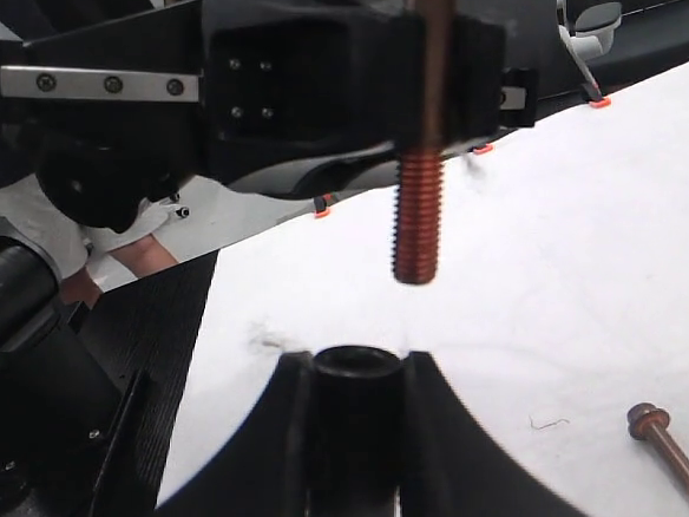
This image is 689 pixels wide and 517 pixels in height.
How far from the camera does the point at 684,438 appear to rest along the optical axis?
286 millimetres

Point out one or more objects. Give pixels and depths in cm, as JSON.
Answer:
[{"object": "sleeve", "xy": [352, 434], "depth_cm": 10.5}]

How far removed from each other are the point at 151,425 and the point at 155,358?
0.088 m

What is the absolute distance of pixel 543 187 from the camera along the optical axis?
0.539 meters

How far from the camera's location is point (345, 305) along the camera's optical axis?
19.39 inches

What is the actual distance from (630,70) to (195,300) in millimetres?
1308

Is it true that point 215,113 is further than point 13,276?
No

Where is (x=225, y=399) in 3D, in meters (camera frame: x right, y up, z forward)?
(-0.089, -0.105, 0.440)

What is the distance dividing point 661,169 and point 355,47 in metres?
0.463

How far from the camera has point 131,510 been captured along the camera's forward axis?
1.229 feet

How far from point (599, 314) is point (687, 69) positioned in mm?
420

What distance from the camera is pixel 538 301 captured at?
1.341 feet

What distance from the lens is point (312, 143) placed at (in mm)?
124

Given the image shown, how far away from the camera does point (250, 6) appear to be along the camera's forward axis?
0.117m

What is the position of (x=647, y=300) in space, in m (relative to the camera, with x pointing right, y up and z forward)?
(0.194, -0.027, 0.372)

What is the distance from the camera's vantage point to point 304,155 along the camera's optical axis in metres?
0.127

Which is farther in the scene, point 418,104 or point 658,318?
point 658,318

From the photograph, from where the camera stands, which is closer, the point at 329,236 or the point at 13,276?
the point at 13,276
